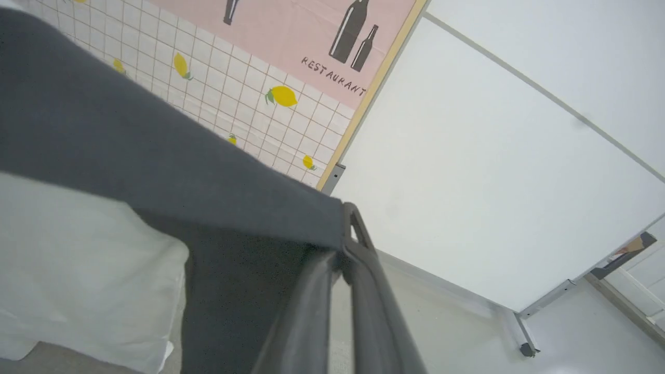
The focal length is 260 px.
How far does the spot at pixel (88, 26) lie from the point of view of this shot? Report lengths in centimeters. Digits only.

63.8

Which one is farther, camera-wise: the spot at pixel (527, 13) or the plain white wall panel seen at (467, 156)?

plain white wall panel seen at (467, 156)

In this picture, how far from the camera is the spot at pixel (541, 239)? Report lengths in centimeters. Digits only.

98.6

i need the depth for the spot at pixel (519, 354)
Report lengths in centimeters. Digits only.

107.4

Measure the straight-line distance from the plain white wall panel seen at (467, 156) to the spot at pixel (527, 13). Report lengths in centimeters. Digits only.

41.4

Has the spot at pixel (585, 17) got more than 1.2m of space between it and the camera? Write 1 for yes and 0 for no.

0

